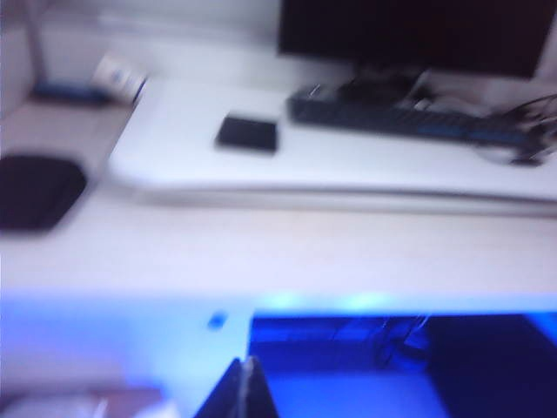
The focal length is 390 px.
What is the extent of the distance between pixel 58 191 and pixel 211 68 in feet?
1.63

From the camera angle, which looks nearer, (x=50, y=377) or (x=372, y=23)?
(x=50, y=377)

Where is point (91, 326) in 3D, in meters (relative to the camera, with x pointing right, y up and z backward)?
(-0.254, -0.152, -0.519)

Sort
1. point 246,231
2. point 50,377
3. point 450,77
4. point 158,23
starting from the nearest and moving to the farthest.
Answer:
point 246,231 < point 50,377 < point 158,23 < point 450,77

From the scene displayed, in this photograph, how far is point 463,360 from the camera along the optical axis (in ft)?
3.48

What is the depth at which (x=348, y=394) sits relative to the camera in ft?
3.62

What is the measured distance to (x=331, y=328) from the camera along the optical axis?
1.29m

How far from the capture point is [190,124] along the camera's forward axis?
57.1 centimetres

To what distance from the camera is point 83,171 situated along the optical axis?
475mm

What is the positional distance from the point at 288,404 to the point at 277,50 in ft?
2.84

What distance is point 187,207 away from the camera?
0.48 meters

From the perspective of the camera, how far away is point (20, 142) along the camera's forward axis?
56.9cm

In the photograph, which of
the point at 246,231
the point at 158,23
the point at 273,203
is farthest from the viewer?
the point at 158,23

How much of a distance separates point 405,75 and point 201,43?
1.436ft

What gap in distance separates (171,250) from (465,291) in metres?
0.31

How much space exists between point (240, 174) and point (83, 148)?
282 mm

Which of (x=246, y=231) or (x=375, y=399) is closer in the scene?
(x=246, y=231)

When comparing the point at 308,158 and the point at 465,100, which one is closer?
the point at 308,158

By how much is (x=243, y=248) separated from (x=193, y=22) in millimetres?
574

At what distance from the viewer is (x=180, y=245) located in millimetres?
414

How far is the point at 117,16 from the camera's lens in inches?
30.10

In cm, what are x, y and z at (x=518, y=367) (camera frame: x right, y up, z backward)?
(51.4, -35.0, -87.8)

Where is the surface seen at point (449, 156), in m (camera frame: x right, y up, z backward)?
(0.249, 0.082, -0.603)
